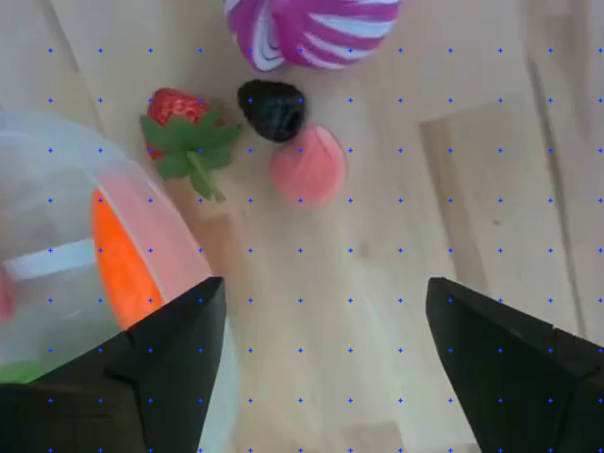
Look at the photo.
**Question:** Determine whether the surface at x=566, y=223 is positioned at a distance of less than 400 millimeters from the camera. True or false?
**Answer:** true

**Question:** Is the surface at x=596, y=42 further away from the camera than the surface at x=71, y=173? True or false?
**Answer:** false

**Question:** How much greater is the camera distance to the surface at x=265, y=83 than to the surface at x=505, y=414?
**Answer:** around 80 millimeters

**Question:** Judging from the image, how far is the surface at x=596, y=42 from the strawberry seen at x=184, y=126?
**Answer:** around 152 millimeters

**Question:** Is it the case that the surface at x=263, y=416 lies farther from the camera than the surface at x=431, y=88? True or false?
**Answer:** true

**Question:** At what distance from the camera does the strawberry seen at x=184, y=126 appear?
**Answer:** around 150 millimeters

